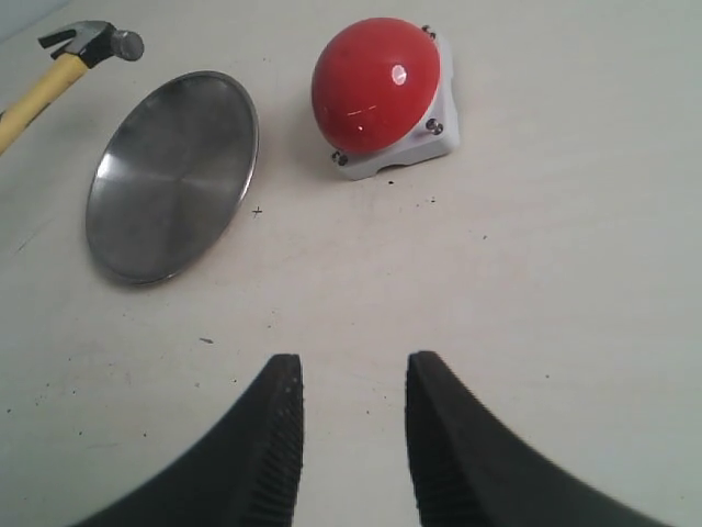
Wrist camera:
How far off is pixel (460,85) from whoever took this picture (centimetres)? About 37.6 cm
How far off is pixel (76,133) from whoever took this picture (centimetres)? About 61.9 cm
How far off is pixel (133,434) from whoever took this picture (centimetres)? About 42.4 cm
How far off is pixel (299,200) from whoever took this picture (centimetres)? About 41.5 cm
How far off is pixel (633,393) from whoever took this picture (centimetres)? About 26.5 cm
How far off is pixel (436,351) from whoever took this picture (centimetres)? About 32.1 cm
